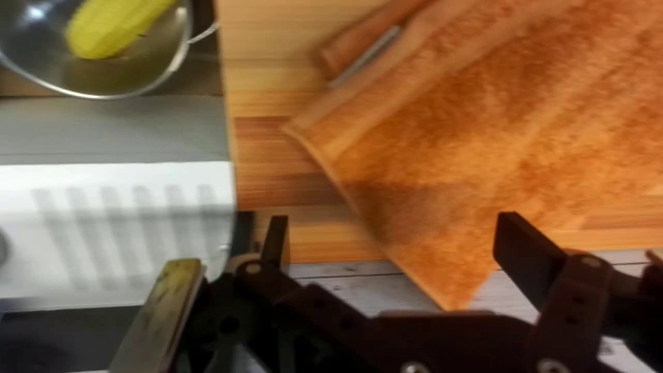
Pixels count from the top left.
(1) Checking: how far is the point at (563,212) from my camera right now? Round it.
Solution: about 23 cm
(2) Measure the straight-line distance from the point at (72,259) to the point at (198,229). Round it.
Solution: about 9 cm
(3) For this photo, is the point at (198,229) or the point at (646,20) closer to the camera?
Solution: the point at (646,20)
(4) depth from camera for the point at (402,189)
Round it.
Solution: about 21 cm
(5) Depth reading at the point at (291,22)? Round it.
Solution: about 18 cm
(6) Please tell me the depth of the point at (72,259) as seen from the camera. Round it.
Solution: about 25 cm
